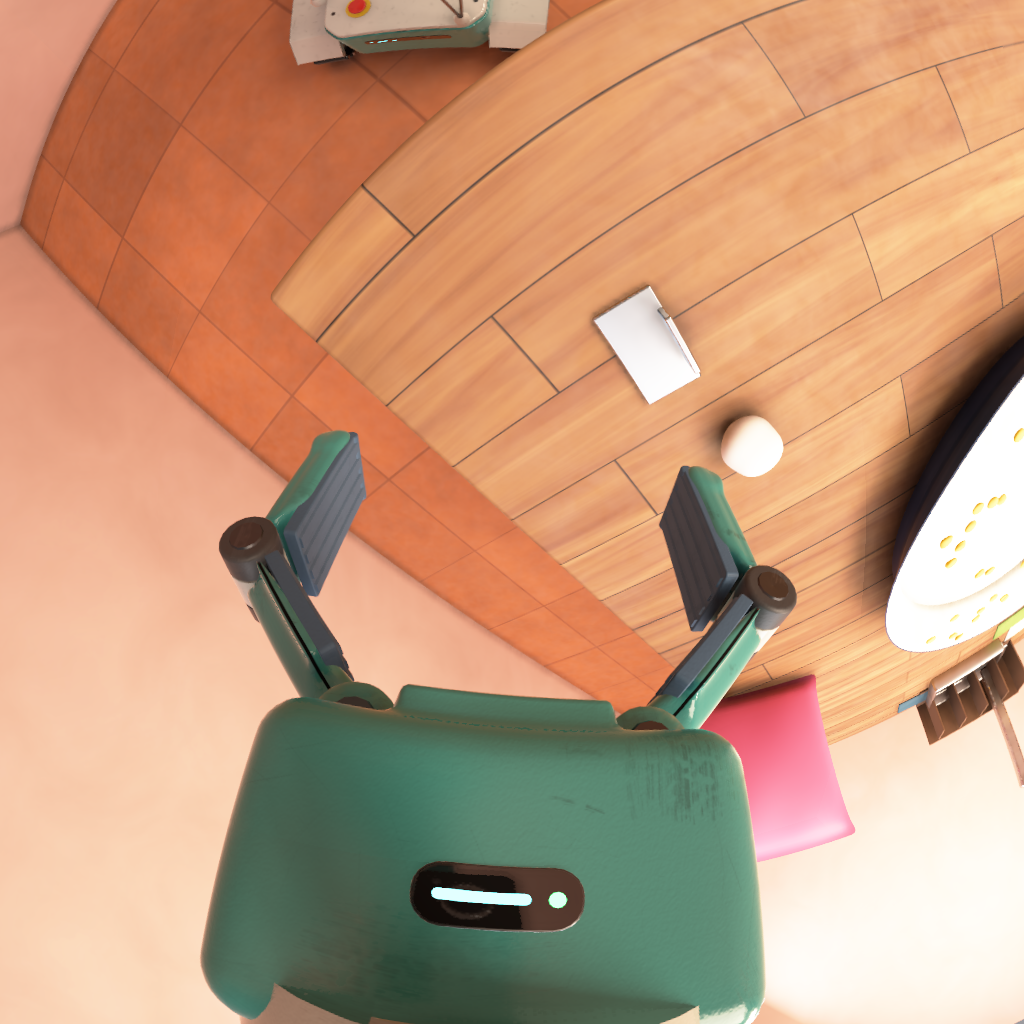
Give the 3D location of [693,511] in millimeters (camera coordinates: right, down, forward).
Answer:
(50, 0, 116)

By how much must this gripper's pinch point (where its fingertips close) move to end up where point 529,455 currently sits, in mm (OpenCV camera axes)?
(15, -44, 293)

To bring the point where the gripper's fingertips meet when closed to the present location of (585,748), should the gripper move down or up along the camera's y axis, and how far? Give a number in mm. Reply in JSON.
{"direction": "down", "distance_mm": 41}

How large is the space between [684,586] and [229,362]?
4.623 feet

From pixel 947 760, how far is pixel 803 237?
2.234 m

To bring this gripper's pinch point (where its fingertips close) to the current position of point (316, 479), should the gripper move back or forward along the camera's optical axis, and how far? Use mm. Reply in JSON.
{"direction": "back", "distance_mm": 28}

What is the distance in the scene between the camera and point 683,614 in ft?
1.928

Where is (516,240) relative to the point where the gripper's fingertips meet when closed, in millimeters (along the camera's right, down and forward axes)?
(2, -194, 161)

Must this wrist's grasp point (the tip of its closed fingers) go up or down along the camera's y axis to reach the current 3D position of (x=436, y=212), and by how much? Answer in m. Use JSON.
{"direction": "up", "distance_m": 0.214}

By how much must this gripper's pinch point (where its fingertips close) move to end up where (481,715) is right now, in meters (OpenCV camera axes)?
(-0.006, 0.039, -0.077)

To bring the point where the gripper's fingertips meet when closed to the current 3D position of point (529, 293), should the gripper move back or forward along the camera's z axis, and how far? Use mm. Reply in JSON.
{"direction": "forward", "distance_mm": 189}

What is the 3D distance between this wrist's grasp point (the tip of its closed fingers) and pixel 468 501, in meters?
1.294

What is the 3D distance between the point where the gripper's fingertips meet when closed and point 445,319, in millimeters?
260

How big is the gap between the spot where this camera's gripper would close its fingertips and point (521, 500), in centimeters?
33.1

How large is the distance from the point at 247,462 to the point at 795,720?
1615mm

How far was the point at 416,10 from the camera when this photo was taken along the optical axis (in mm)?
406

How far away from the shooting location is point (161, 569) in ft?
3.006

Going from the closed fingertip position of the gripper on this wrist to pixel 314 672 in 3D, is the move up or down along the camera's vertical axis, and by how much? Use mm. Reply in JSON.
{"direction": "down", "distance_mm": 40}

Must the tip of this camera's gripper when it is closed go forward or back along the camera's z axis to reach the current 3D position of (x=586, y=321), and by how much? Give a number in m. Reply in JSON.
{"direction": "forward", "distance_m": 0.202}

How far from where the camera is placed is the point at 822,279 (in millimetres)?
284
